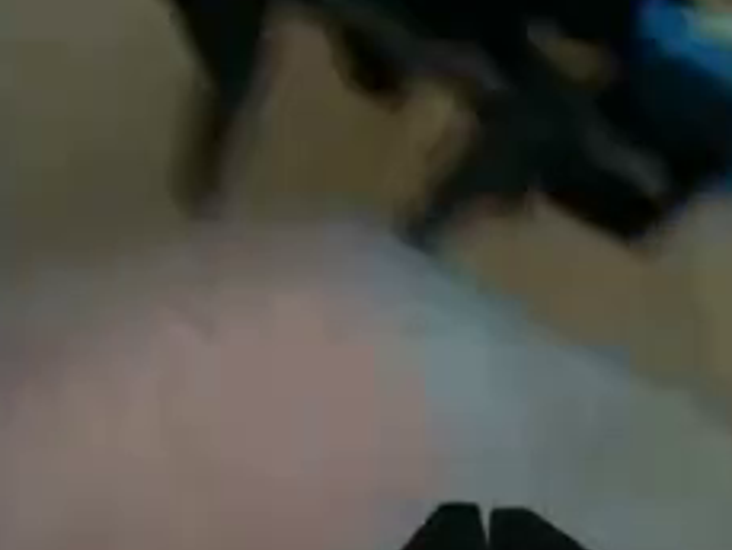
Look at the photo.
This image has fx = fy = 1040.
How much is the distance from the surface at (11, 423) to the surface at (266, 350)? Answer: Around 7.9 cm
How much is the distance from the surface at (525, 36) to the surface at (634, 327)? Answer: Around 14.5 cm
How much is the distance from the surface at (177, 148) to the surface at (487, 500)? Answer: Around 16.2 cm
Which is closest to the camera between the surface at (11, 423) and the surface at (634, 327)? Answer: The surface at (11, 423)
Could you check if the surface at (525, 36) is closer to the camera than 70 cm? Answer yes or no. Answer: Yes
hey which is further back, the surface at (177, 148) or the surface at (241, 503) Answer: The surface at (177, 148)
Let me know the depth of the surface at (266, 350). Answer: Around 30.3 cm
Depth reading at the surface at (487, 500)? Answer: Around 29.0 cm
